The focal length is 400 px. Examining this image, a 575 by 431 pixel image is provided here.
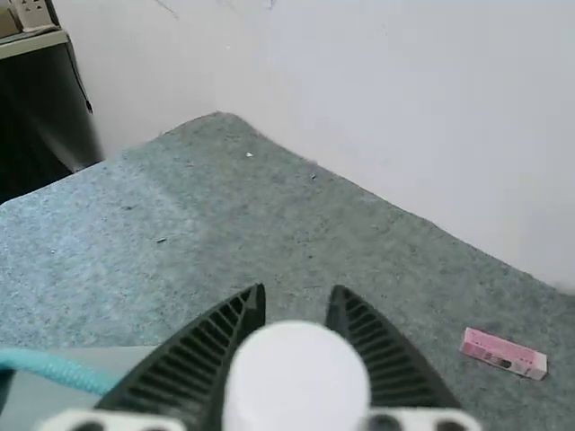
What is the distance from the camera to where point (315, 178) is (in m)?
0.58

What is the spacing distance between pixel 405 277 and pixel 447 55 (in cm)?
23.4

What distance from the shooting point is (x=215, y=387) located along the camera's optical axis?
0.09 metres

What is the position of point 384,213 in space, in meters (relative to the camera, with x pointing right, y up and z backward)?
(0.115, 0.004, -0.529)

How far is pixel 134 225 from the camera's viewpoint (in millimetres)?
524

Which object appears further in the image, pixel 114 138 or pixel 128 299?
pixel 114 138

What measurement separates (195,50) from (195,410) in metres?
0.68

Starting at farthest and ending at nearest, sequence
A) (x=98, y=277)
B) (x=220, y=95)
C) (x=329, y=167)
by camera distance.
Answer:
1. (x=220, y=95)
2. (x=329, y=167)
3. (x=98, y=277)

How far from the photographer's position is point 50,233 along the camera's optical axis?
0.52 m

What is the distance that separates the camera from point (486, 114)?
39.2 centimetres

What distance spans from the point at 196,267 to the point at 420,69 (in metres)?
0.33

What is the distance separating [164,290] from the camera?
0.46 meters

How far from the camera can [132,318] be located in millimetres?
431

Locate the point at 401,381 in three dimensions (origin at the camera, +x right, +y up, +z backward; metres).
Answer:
(0.023, -0.037, -0.091)

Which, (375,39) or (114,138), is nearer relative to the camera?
(375,39)

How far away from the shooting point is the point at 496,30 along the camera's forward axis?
34.6 centimetres

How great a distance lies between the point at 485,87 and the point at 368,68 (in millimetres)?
130

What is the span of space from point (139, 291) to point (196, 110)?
0.42 metres

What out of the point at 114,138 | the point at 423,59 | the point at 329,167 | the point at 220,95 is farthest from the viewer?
the point at 114,138

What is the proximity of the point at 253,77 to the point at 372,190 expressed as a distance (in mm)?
243

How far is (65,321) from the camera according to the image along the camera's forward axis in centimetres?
42.8

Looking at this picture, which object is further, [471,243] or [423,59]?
[471,243]

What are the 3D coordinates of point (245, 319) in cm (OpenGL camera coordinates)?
(-1.4, -2.9, -11.3)
